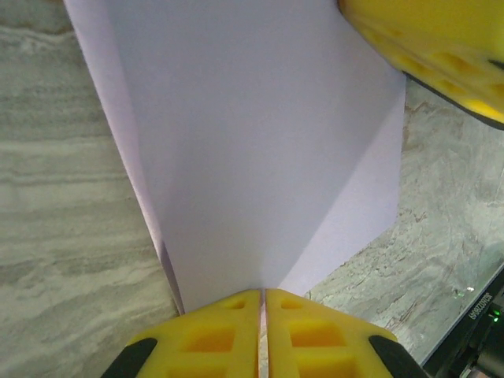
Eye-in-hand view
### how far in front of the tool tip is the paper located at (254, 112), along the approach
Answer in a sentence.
Depth-wise, along the approach, the paper located at (254, 112) lies in front of the fingers by 0.007 metres.

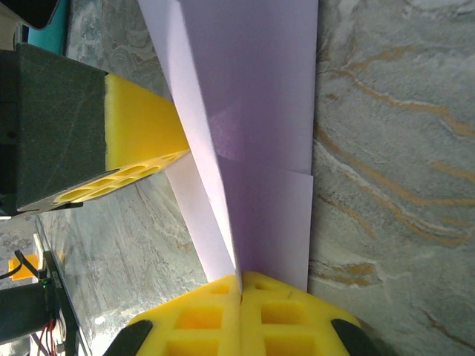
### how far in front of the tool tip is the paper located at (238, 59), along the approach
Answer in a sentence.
Depth-wise, along the approach, the paper located at (238, 59) lies in front of the fingers by 0.034 metres.

